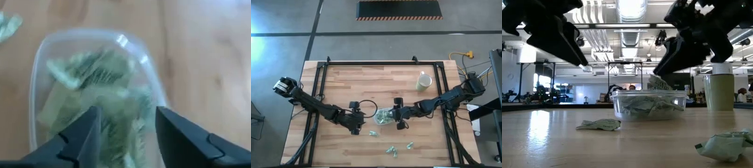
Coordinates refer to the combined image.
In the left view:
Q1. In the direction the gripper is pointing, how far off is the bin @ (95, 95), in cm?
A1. 4.1 centimetres

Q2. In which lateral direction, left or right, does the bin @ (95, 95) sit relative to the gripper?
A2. Left

